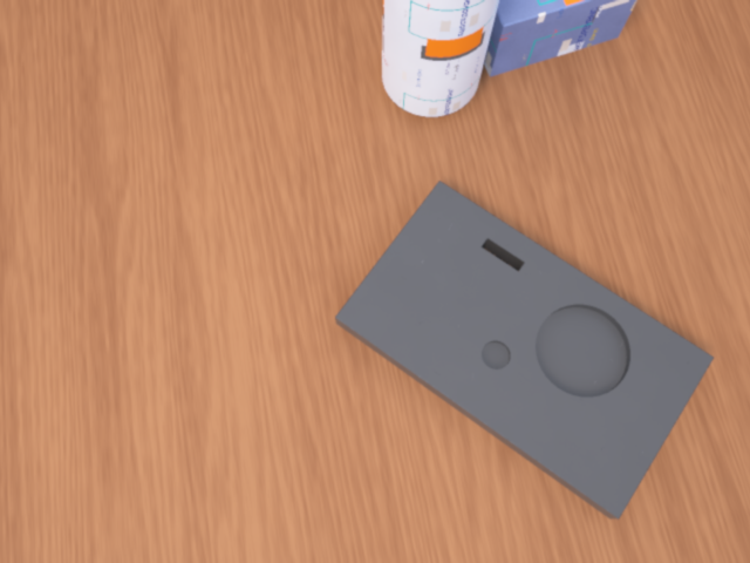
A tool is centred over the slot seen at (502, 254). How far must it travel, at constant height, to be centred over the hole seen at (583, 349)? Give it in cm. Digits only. 5.9
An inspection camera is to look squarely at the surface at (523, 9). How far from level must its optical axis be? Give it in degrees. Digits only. 90
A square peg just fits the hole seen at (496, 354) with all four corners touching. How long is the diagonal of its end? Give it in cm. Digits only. 1.4
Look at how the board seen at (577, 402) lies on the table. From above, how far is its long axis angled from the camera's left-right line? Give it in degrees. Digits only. 36
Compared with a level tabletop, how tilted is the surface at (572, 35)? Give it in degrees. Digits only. 90
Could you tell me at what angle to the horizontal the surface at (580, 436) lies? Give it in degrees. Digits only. 0
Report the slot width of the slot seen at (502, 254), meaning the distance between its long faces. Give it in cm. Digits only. 0.6
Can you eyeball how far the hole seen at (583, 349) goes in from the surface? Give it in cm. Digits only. 0.5
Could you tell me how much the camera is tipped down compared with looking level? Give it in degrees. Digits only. 72
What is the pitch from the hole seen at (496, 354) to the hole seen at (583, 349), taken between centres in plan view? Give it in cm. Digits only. 4.1
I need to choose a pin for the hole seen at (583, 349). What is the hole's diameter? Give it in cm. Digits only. 4.4
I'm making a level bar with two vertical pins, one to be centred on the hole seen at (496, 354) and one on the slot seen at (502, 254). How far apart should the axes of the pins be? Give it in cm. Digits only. 5.0
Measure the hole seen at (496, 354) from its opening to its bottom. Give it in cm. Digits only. 0.3
